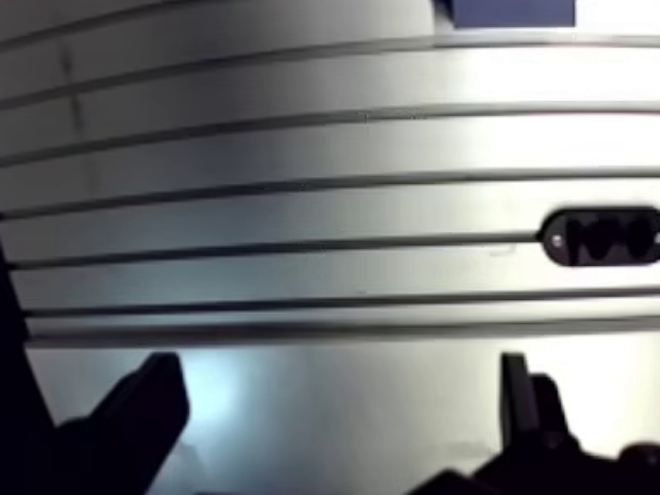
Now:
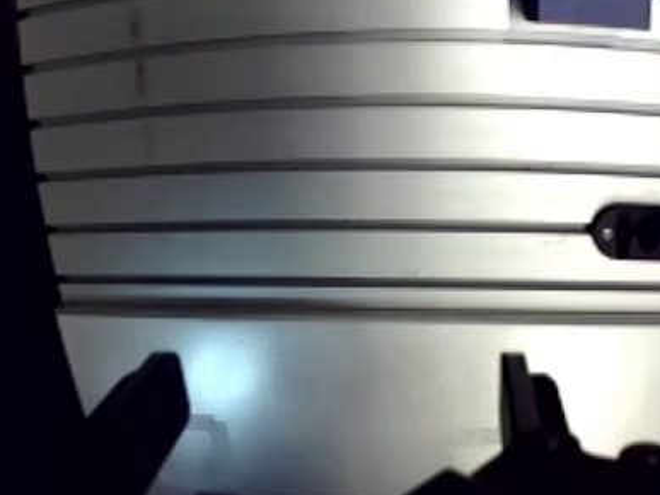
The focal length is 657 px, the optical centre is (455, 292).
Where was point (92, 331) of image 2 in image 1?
[63, 363]
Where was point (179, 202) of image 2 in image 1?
[127, 233]
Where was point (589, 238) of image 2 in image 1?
[539, 245]
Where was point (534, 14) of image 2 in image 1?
[453, 18]
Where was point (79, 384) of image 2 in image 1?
[54, 414]
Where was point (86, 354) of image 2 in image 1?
[58, 385]
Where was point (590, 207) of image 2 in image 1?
[538, 214]
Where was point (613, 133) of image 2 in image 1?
[556, 136]
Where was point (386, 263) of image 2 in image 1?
[332, 283]
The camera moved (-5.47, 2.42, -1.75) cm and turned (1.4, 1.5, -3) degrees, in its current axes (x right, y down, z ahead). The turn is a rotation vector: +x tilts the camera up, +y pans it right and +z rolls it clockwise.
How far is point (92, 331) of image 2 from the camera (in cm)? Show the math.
In image 1: (63, 363)
Lens distortion: too large to triangulate
Estimated depth ~ 54.5 cm
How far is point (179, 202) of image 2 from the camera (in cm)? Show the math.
In image 1: (127, 233)
Lens distortion: too large to triangulate
Estimated depth ~ 51.0 cm
